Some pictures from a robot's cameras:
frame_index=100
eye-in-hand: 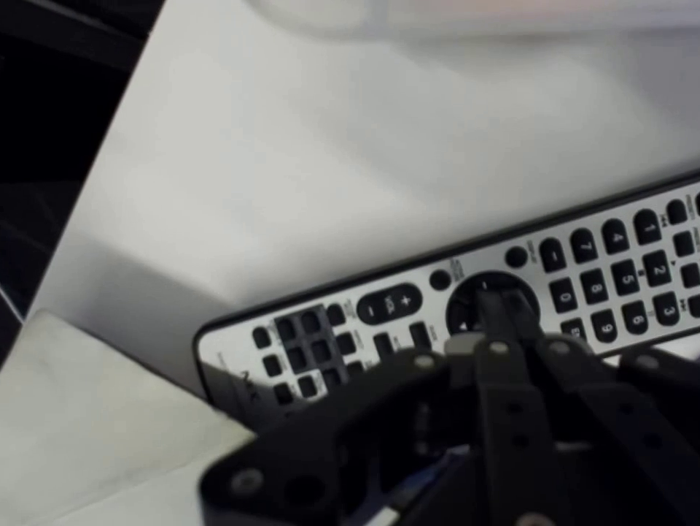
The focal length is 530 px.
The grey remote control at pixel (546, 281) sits 17.5 cm from the camera.
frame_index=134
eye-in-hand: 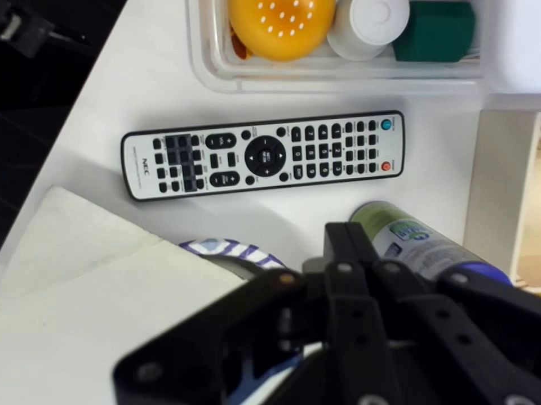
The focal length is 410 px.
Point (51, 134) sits 91.9 cm from the camera.
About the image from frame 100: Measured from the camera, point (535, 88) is 17.6 cm away.
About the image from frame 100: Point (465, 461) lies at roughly 9.1 cm from the camera.
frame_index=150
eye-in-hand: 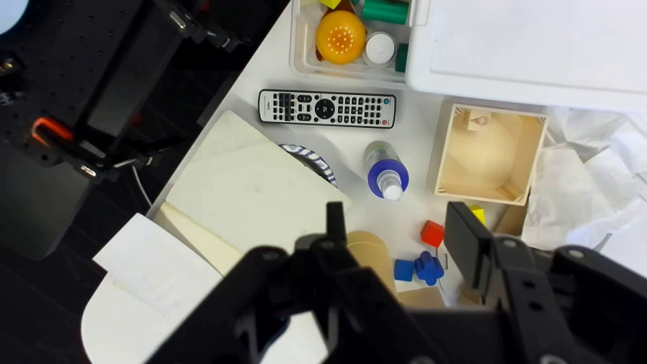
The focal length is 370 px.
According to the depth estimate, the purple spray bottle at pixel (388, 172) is 45.6 cm from the camera.
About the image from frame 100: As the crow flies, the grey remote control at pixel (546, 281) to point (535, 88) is 6.5 cm.
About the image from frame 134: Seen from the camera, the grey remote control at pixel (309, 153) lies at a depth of 31.4 cm.
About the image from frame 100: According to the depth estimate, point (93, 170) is 20.0 cm from the camera.
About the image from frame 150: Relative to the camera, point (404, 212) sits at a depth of 62.0 cm.
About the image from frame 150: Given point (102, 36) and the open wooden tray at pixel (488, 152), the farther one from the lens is the open wooden tray at pixel (488, 152).
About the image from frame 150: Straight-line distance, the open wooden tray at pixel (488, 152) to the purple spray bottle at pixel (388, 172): 22.4 cm.
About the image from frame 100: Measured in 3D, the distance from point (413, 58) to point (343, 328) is 9.4 cm.
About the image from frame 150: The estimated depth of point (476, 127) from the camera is 55.9 cm.
